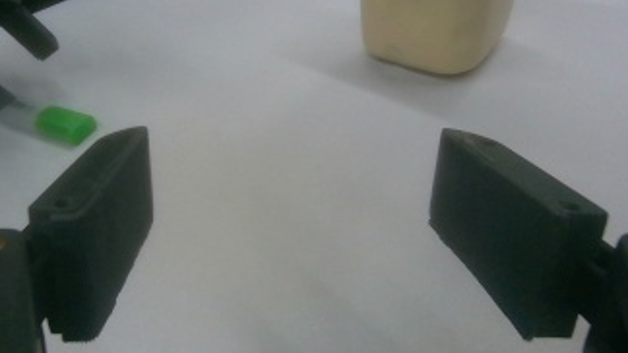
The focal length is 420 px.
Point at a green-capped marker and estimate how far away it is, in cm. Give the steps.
Pixel: (64, 125)
Endpoints: (60, 141), (69, 111)
Apparent span = sqrt((69 - 60)**2 + (141 - 111)**2) = 31 px
Physical span ~ 2.2 cm
Depth = focal length * physical span / apparent span = 420 * 2.2 / 31 = 29.8 cm
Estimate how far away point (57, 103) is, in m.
0.336
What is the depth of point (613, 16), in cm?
30.7
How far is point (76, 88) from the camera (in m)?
0.351
